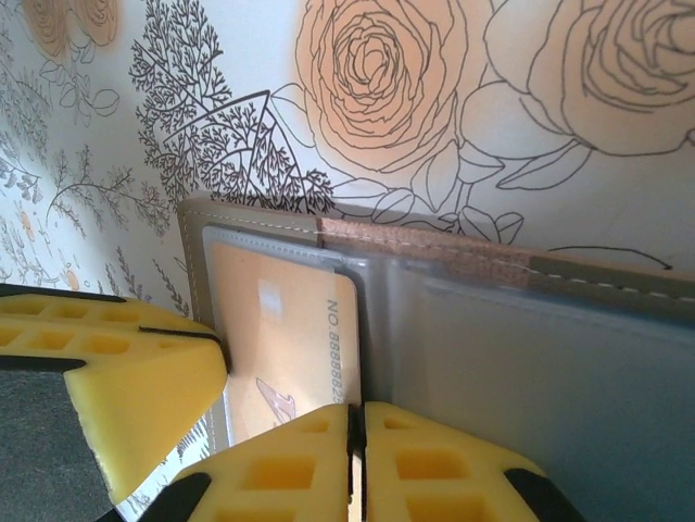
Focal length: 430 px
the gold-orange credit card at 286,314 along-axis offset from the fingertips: 0.02 m.
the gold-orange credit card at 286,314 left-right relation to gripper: Left.
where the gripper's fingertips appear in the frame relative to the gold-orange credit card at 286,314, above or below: Below.
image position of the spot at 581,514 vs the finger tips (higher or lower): Lower.
